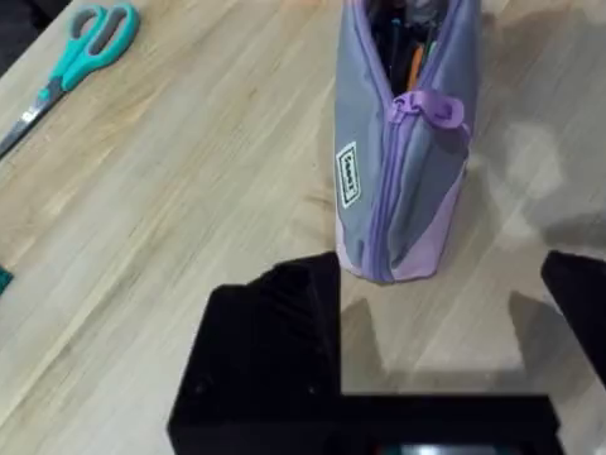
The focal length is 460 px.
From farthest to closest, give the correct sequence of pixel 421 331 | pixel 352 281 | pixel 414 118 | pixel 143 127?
pixel 143 127, pixel 352 281, pixel 421 331, pixel 414 118

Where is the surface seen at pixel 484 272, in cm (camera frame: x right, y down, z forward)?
(12.3, 3.0, 30.4)

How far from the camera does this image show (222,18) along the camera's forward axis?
0.45 m

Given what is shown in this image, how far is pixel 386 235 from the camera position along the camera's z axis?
265 millimetres

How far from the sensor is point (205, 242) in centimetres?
36.9

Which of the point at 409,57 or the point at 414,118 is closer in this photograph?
the point at 414,118

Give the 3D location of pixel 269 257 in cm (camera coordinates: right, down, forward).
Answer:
(-2.5, 2.2, 34.9)

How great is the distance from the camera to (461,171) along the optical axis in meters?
0.31

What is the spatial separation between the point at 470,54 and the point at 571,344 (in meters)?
0.19

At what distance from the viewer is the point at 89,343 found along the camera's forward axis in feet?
1.20

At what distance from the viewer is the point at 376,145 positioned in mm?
260

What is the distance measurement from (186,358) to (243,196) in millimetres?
130

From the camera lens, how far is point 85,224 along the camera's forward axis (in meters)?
0.41

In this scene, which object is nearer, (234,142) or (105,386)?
(105,386)

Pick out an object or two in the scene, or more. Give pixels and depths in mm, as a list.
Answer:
- bag (398, 190): 253 mm

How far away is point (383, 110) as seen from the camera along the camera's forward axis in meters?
0.26

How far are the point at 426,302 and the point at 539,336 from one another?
7.4cm

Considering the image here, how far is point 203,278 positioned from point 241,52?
21.2 centimetres
